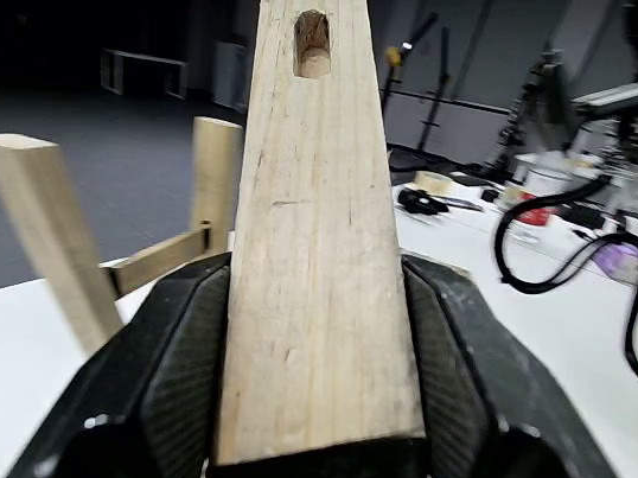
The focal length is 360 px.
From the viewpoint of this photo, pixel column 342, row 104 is 0.11m away.
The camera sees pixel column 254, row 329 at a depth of 0.08m.
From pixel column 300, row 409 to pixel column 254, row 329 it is 0.02m.
